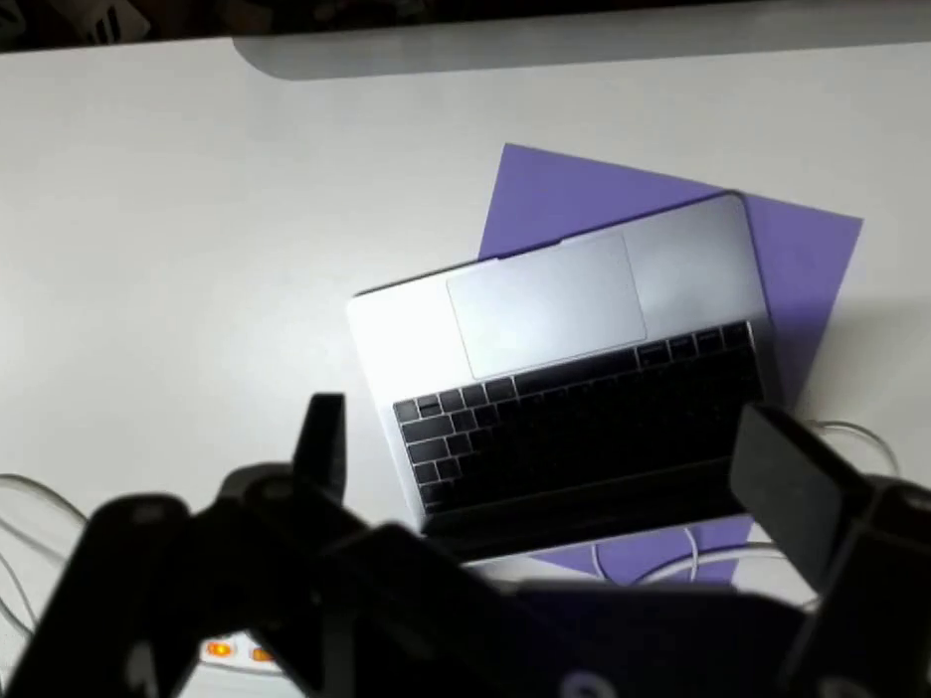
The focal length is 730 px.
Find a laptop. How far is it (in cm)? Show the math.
Position in the image: (566, 358)
Edges: (389, 447), (771, 342)
Size in pixels = √((771 - 389)² + (447 - 342)²) = 396 px
True size ≈ 30.3 cm
Depth = focal length · true size / size in pixels = 730 · 30.3 / 396 = 55.9 cm
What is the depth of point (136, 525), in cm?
10.3
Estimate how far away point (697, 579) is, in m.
0.595
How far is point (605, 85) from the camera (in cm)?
52.4
